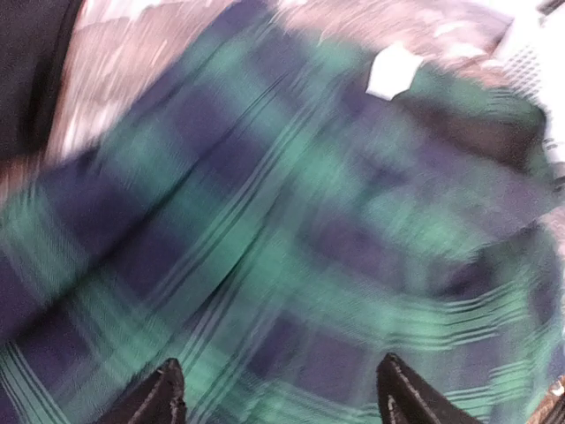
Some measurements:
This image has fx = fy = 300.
**Question:** How far must I push the gripper forward so the fingertips line up with the black cloth seen at (32, 74), in millimeters? Format: JSON
**Answer:** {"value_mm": 112}

**Question:** Along the viewing direction, how far away is the tartan, in millimeters? Format: JSON
**Answer:** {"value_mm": 181}

**Question:** The gripper needs to line up with the tartan; what side-to-side move does that take, in millimeters? Format: JSON Positive means right.
**Answer:** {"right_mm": -6}

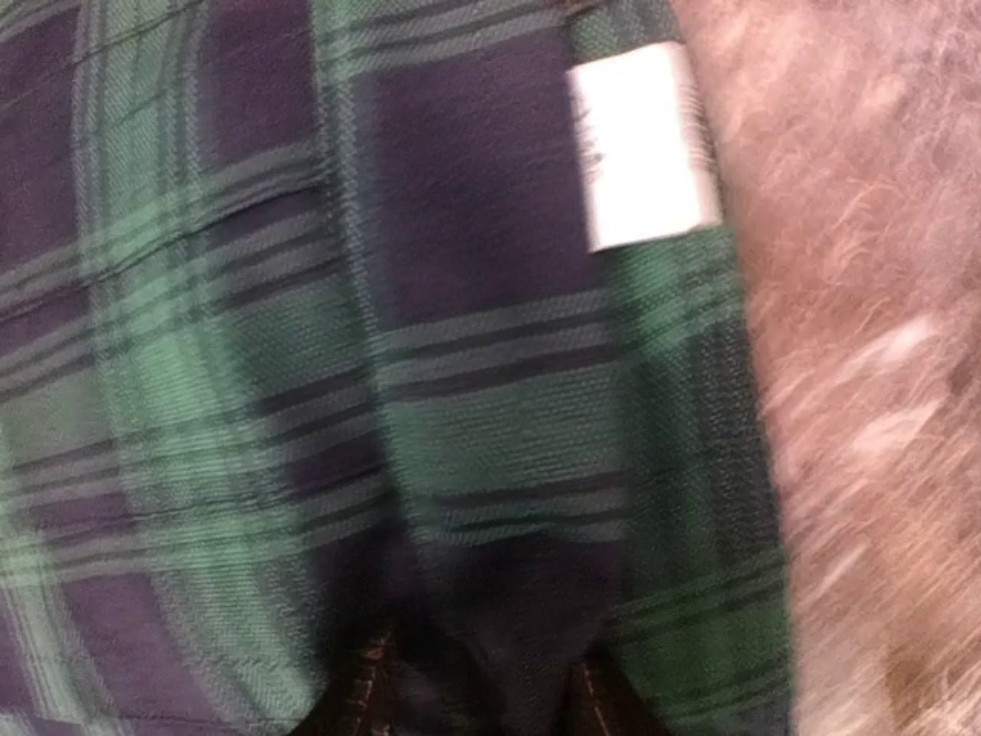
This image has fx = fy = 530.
**Question:** How far must I push the gripper forward so the fingertips line up with the tartan seen at (331, 382), in millimeters? Format: JSON
**Answer:** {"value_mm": 17}

**Question:** Along the viewing direction, how far away is the label seen at (641, 131), in millimeters? Format: JSON
**Answer:** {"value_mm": 75}

**Question:** The gripper needs to line up with the tartan seen at (331, 382); what side-to-side move does that take, in millimeters? Format: JSON Positive means right.
**Answer:** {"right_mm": -26}

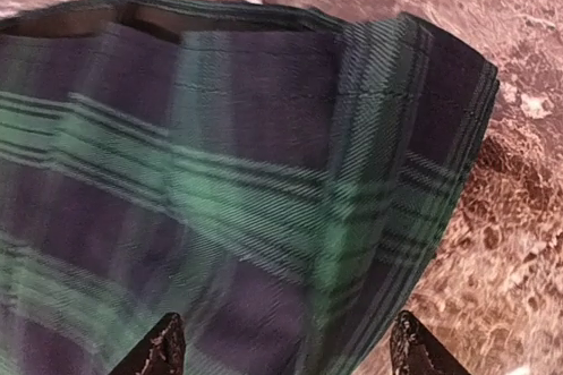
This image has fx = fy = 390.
**Question:** How far must I push the gripper forward so the fingertips line up with the tartan, in millimeters? Format: JSON
**Answer:** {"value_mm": 84}

**Question:** The gripper needs to line up with the tartan; what side-to-side move does that take, in millimeters? Format: JSON Use signs: + is right.
**Answer:** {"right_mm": -77}

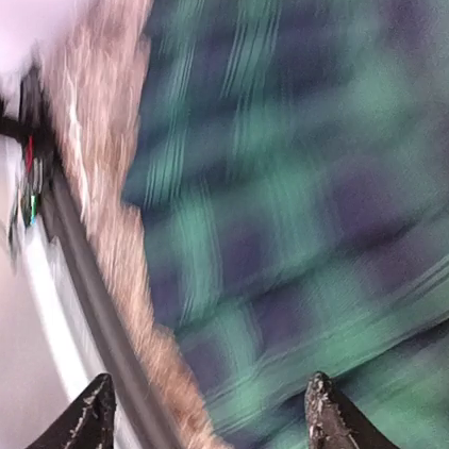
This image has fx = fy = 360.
**Question:** How far must I push the gripper forward so the fingertips line up with the tartan, in millimeters? Format: JSON
**Answer:** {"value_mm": 143}

**Question:** The gripper needs to line up with the tartan; what side-to-side move does that take, in millimeters? Format: JSON Use signs: + is right.
**Answer:** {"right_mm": 83}

